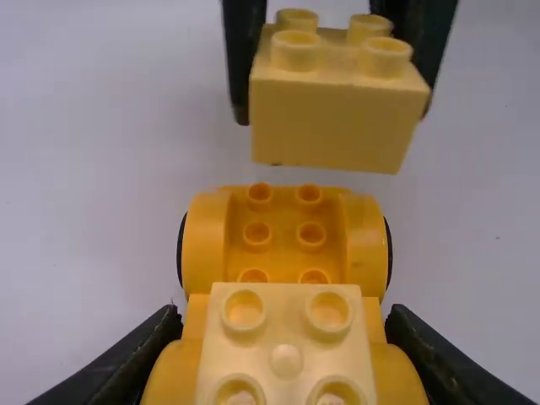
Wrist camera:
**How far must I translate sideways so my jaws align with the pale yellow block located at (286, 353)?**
Right: 1 millimetre

